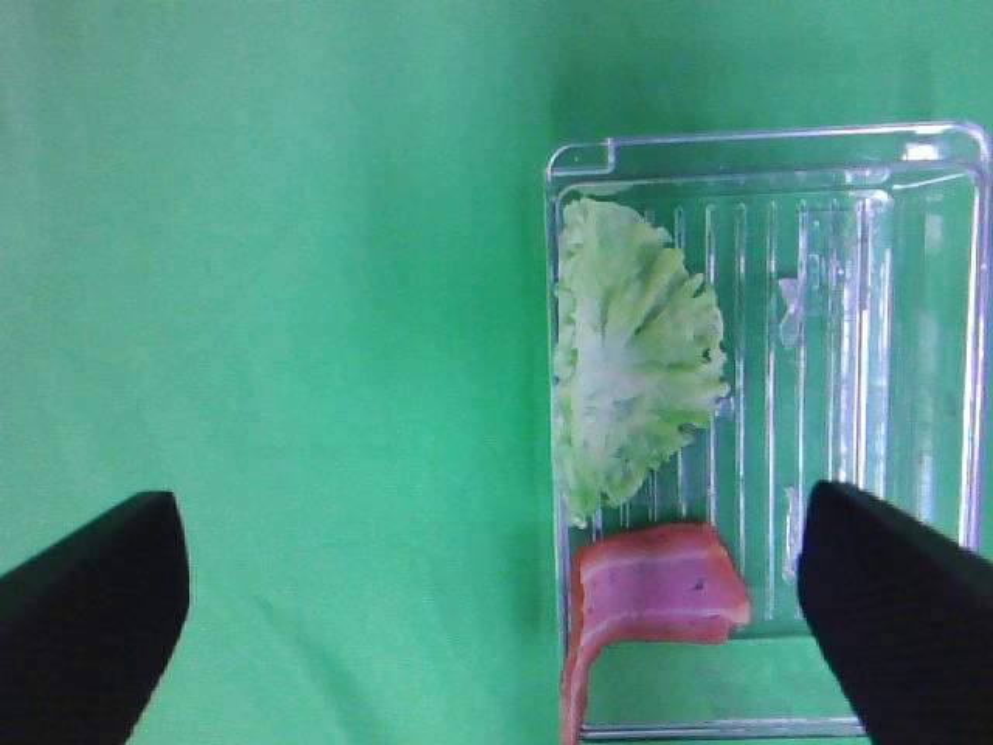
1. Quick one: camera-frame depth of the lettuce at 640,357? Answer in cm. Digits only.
28.7
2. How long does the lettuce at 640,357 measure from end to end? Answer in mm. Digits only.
102
